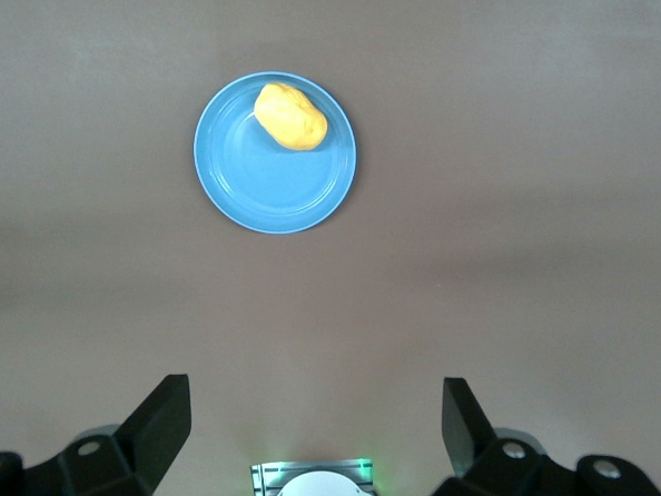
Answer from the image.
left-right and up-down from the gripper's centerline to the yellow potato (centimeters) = 5.8 to the left; 15.6 up
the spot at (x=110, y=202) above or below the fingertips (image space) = above
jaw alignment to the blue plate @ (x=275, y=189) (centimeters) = 8.1 to the left; 6.7 up
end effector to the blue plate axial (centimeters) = 40.7
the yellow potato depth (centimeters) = 48.7
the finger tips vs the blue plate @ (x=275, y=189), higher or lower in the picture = lower
